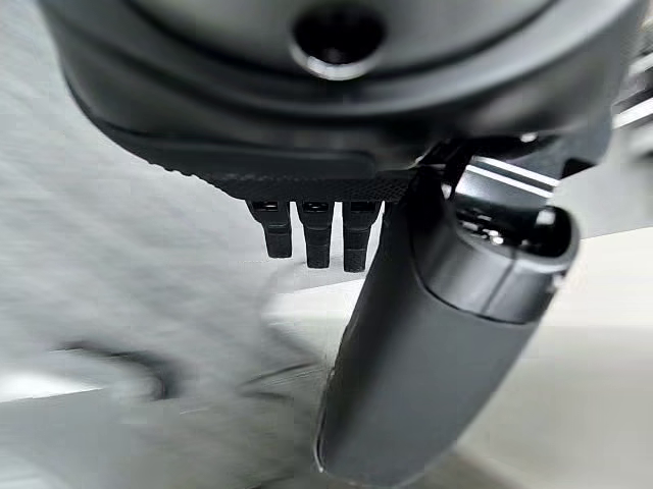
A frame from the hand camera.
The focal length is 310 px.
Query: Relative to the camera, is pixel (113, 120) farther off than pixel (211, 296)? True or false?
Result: False.
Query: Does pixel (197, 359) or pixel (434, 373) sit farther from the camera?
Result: Pixel (197, 359).
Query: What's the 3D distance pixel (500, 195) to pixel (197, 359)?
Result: 0.619 metres.
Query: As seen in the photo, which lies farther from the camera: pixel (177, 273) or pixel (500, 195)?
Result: Pixel (177, 273).
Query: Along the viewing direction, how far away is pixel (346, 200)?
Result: 0.093 metres.
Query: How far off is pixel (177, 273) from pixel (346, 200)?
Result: 0.561 metres.
